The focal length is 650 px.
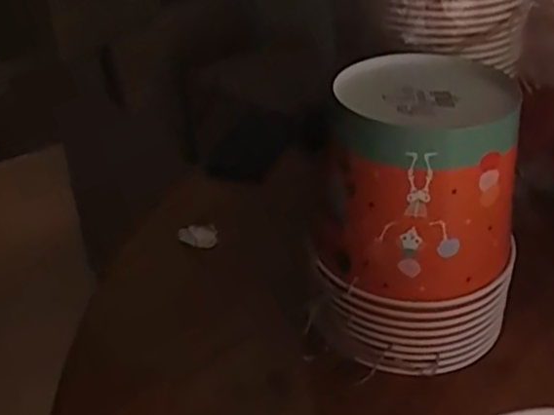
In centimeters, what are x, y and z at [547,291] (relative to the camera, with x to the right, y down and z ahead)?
(24.5, 7.6, 59.4)

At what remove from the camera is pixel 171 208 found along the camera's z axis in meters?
0.816

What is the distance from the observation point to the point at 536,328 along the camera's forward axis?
55.8 cm

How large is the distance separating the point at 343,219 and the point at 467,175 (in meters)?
0.091

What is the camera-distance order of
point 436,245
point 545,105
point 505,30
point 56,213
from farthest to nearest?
point 56,213
point 545,105
point 505,30
point 436,245

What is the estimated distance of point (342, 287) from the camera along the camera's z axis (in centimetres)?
48.7

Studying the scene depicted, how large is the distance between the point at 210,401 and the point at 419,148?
0.816 ft

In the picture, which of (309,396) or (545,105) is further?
(545,105)

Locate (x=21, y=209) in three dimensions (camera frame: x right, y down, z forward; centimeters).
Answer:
(-31.0, 0.3, 78.8)

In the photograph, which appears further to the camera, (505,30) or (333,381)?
(505,30)

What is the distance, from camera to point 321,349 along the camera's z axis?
1.737 feet

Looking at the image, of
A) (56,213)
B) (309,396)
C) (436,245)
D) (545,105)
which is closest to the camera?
(436,245)

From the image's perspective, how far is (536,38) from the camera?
57.8 cm

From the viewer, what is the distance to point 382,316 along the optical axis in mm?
488

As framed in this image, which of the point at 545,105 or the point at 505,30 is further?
the point at 545,105

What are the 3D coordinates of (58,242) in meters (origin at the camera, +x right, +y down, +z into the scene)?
(-0.283, 0.045, 0.838)

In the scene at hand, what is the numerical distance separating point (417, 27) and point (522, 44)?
10.8 centimetres

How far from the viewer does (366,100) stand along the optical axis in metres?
0.470

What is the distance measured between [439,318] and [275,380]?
0.137m

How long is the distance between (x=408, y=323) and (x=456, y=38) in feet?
0.799

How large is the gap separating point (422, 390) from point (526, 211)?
24.5cm

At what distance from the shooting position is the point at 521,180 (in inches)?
25.54

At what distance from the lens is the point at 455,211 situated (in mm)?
442
